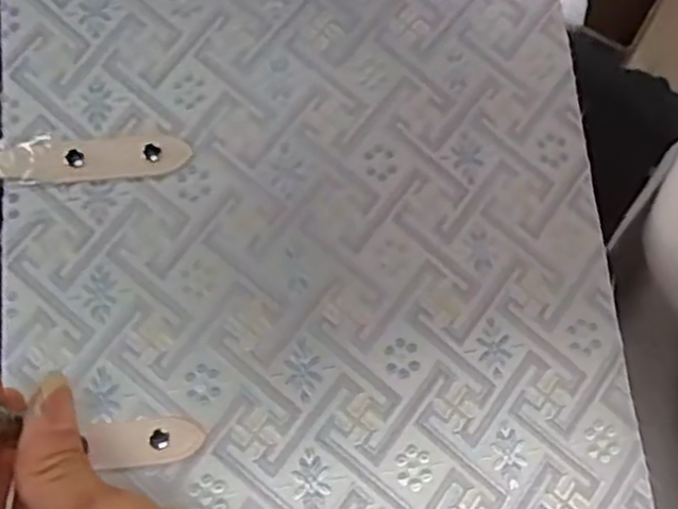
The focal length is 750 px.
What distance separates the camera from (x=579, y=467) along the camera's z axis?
312 millimetres

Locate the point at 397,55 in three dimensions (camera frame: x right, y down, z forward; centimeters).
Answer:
(2.9, -9.3, 37.4)

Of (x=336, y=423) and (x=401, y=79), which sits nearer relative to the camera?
(x=336, y=423)

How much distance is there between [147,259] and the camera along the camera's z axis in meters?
0.336

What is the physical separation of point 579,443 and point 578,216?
0.351 feet

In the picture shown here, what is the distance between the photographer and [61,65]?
0.369m

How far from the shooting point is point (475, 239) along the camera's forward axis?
1.134 ft

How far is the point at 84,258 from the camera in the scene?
336 millimetres

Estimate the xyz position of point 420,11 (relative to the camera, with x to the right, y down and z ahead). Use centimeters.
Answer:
(4.1, -11.6, 38.5)

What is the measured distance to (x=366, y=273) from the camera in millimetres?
334

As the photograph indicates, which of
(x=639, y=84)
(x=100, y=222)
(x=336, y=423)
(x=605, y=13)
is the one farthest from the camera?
(x=605, y=13)

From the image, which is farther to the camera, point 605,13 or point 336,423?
point 605,13

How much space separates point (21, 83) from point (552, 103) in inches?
9.82

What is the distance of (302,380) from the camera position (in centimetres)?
31.4

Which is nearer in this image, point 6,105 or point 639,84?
point 6,105

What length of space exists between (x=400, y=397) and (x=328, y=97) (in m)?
0.146

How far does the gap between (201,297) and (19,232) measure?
0.085 metres

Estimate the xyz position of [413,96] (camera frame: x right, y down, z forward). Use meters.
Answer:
(0.036, -0.073, 0.367)

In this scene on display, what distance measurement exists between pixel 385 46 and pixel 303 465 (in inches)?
7.99

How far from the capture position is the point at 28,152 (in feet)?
1.148

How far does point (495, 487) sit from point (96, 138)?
0.238 m

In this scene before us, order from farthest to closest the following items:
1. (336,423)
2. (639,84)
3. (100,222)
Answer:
(639,84) > (100,222) > (336,423)

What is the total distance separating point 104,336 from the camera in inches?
12.80
